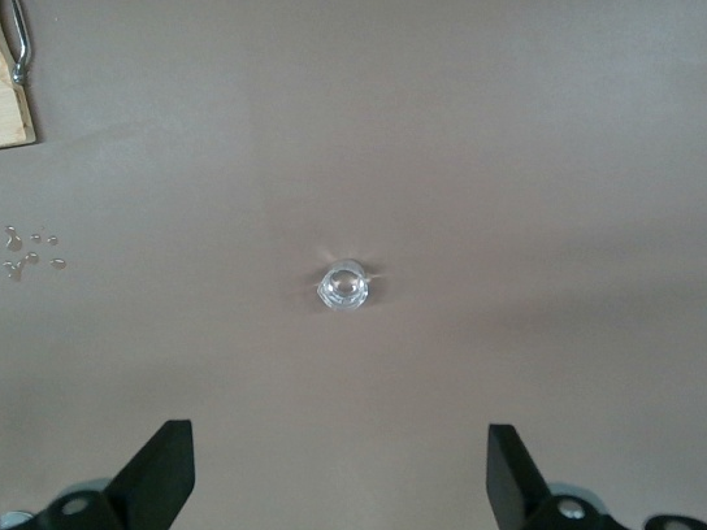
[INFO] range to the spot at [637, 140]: 55 centimeters.
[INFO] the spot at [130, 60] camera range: 55 centimeters.
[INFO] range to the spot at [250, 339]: 61 centimeters.
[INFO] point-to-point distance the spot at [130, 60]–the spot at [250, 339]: 34 centimeters.
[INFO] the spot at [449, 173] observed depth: 56 centimeters.
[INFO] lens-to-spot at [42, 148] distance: 57 centimeters.
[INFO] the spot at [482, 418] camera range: 62 centimeters.
